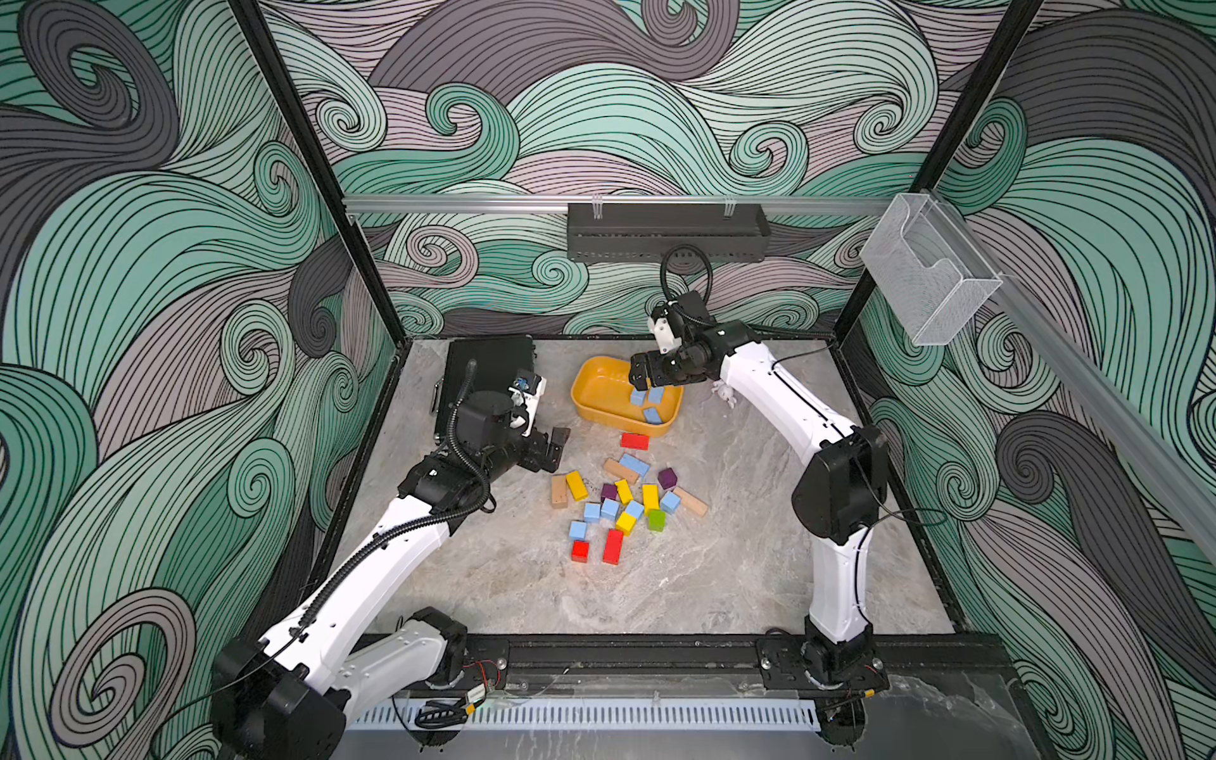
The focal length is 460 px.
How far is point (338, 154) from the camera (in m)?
0.91
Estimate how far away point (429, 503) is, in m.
0.51
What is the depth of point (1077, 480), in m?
0.66
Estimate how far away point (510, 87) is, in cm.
82.3
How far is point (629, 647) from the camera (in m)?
0.78
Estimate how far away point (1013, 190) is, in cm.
76.1
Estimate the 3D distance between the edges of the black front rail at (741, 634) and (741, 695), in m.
0.09
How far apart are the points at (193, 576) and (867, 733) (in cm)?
100.6
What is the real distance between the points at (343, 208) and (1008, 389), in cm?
128.9
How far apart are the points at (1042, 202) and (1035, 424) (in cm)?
34.1
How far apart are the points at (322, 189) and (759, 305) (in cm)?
103.9
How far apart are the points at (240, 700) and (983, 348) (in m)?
1.12
